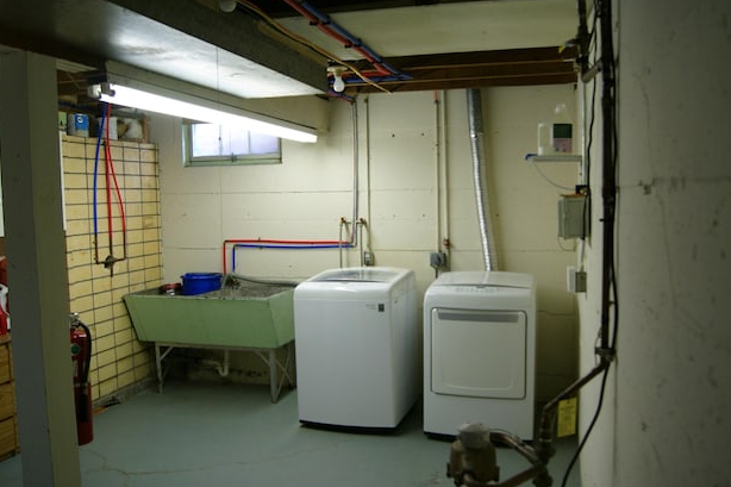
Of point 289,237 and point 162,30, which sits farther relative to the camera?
point 289,237

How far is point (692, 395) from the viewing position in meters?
0.91

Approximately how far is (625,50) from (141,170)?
448 centimetres

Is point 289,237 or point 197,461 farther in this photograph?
point 289,237

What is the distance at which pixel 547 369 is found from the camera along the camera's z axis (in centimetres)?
457

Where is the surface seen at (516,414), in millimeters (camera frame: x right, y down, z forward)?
(960, 1092, 3798)

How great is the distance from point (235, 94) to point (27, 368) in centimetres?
181

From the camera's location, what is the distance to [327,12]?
2.40m

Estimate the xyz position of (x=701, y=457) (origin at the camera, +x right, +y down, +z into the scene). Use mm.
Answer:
(480, 306, 851)

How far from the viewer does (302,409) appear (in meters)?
4.20

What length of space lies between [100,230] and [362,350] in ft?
7.62

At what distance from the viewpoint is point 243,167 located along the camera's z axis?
5156 mm

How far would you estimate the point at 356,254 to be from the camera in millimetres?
4919

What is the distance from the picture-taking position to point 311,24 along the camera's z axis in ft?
8.21

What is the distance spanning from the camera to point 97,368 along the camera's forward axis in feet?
15.2

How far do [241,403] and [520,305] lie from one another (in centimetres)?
240

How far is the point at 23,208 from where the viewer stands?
7.36ft

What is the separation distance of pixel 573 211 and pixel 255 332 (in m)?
2.92

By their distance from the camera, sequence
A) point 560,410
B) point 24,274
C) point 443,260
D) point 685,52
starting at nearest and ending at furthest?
point 685,52, point 560,410, point 24,274, point 443,260

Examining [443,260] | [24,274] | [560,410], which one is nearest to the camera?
[560,410]

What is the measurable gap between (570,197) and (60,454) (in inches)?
89.0

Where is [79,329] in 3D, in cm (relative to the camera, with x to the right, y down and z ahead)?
(-173, 52, 361)

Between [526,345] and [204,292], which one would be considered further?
[204,292]
